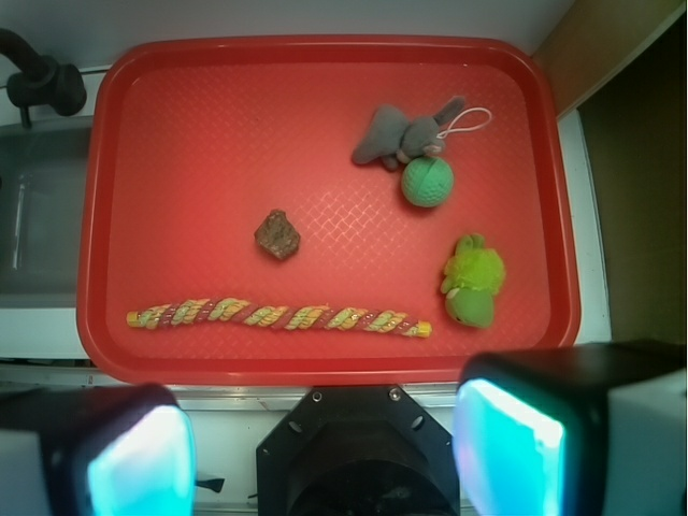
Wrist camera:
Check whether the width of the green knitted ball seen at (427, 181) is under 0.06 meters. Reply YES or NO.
YES
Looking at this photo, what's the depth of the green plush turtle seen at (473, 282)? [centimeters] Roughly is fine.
It's about 27 centimeters away.
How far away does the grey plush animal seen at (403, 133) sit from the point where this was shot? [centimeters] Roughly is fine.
Estimated at 29 centimeters.
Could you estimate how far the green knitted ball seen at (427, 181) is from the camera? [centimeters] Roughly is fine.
The green knitted ball seen at (427, 181) sits about 28 centimeters away.
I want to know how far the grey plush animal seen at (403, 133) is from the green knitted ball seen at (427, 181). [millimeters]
~46 millimeters
